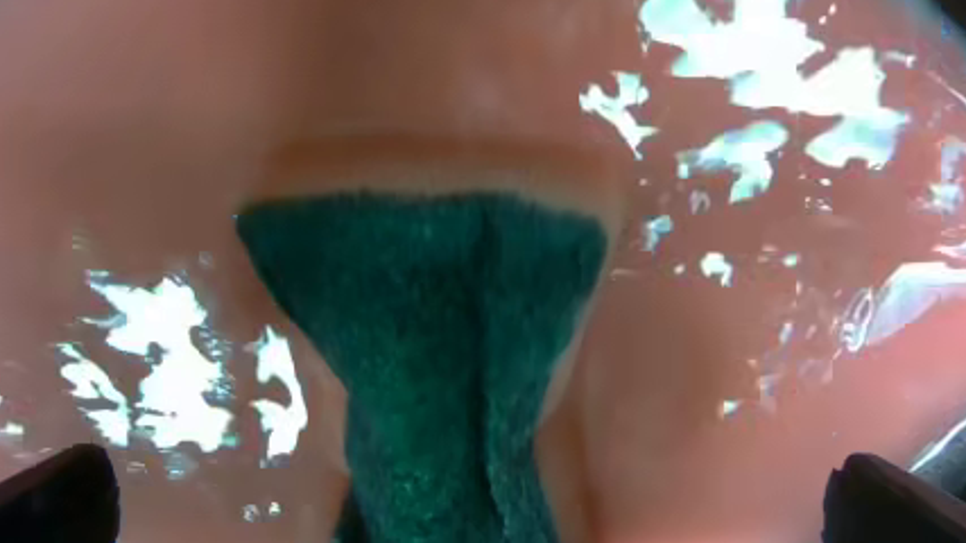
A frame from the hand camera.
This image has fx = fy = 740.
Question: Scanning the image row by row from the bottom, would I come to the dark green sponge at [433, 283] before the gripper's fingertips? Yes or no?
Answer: no

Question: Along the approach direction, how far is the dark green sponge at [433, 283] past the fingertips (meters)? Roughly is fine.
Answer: 0.02

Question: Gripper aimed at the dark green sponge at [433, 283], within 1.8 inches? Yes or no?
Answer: yes

